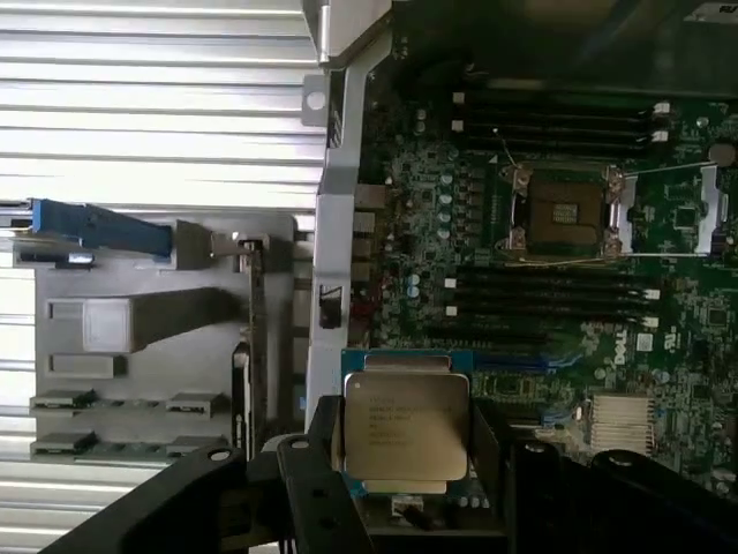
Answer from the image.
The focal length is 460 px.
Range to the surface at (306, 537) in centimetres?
6.9
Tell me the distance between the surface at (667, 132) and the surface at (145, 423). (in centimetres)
46.1
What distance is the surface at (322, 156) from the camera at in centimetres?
37.0
